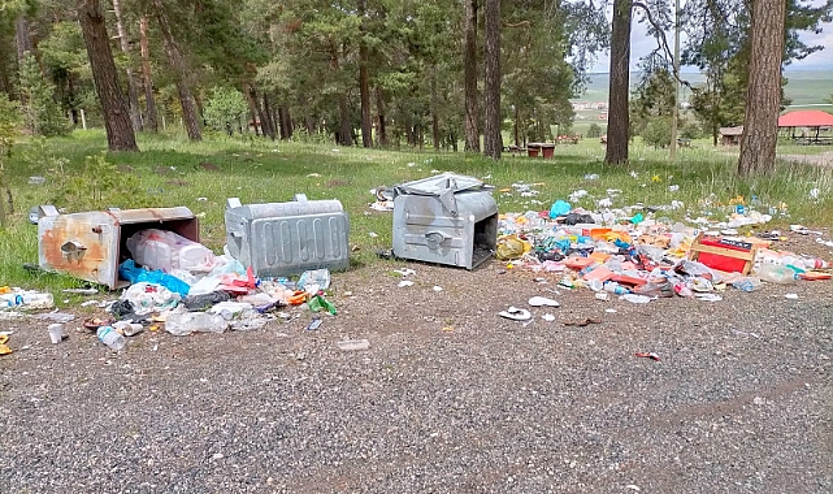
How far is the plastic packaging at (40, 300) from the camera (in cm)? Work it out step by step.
Edge pixels: (24, 301), (53, 300)
True size ~ 19.2 cm
Size in pixels = sqrt((53 - 24)**2 + (301 - 300)**2) = 29 px
Focal length ~ 580 px
Depth = focal length * true size / size in pixels = 580 * 19.2 / 29 = 384.0 cm
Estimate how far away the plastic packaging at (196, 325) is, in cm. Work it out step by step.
Edge pixels: (164, 325), (227, 322)
True size ~ 37.1 cm
Size in pixels = sqrt((227 - 164)**2 + (325 - 322)**2) = 63 px
Depth = focal length * true size / size in pixels = 580 * 37.1 / 63 = 341.6 cm
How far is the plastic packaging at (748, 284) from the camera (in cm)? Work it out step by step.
Edge pixels: (731, 284), (761, 284)
True size ~ 22.1 cm
Size in pixels = 761 - 731 = 30 px
Depth = focal length * true size / size in pixels = 580 * 22.1 / 30 = 427.3 cm
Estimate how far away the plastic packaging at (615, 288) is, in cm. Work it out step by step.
Edge pixels: (603, 284), (630, 292)
True size ~ 19.9 cm
Size in pixels = sqrt((630 - 603)**2 + (292 - 284)**2) = 28 px
Depth = focal length * true size / size in pixels = 580 * 19.9 / 28 = 412.2 cm
